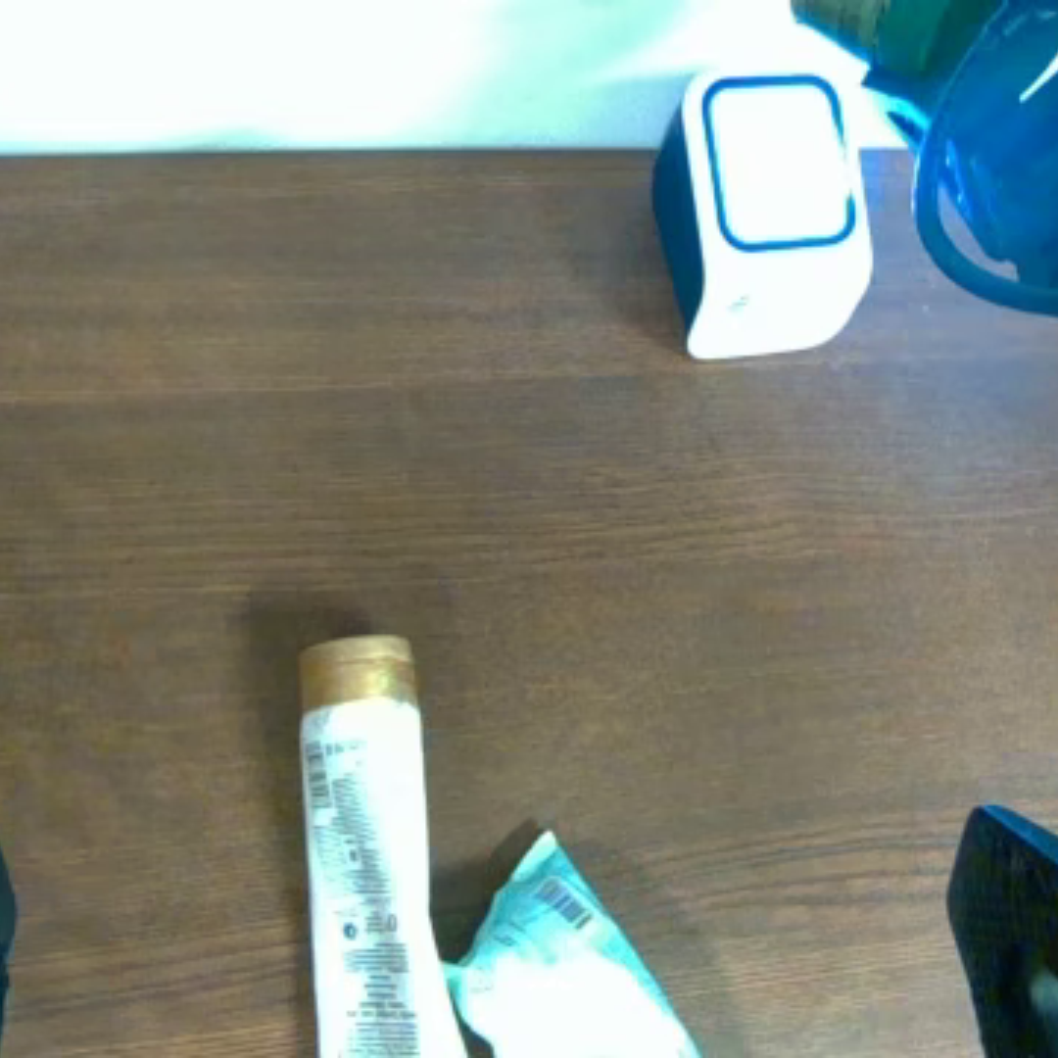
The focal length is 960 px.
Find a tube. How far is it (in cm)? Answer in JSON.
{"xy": [383, 1009], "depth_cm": 34.7}
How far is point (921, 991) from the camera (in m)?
0.41
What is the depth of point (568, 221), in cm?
52.7
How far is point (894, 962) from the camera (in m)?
0.41
